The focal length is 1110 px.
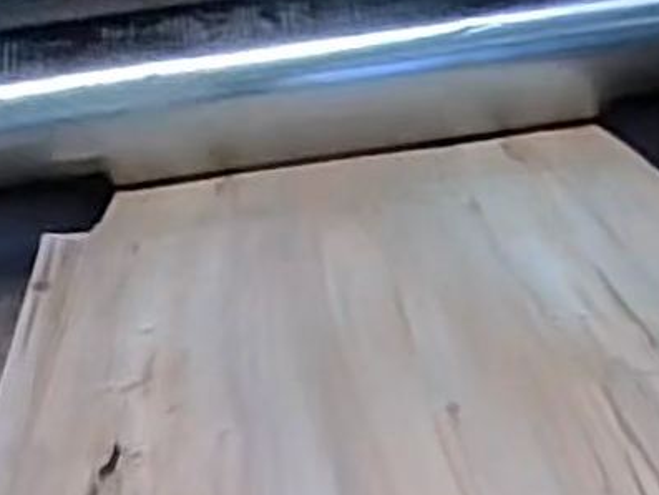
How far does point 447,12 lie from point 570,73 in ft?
0.552

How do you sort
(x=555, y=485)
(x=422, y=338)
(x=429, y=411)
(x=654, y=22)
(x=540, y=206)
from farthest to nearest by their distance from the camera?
(x=654, y=22) > (x=540, y=206) > (x=422, y=338) > (x=429, y=411) > (x=555, y=485)

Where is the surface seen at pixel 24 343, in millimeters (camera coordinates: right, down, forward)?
(-294, 92, 1053)

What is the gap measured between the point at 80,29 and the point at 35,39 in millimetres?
52

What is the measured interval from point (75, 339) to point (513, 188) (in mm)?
476

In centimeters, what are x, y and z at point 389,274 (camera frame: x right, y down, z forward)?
(5.2, 2.5, 98.0)

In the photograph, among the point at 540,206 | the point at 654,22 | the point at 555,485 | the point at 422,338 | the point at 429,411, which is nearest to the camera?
the point at 555,485

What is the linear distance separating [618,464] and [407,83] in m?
0.703

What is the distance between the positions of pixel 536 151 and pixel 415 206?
0.226m

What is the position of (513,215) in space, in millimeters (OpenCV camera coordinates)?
(179, -31, 1091)

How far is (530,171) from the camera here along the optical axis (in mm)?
1216

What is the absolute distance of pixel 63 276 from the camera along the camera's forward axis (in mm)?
1145

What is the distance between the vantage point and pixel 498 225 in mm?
1069

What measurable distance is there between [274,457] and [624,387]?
24.5 centimetres

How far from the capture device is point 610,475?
674mm

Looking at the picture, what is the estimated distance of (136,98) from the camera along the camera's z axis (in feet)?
4.161

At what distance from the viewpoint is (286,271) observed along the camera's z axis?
101.5 centimetres

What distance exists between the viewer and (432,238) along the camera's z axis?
105.0 cm

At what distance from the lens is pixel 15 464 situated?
824 mm

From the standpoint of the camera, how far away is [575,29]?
127.7cm

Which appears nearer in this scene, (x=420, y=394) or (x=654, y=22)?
(x=420, y=394)

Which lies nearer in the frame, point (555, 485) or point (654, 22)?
point (555, 485)
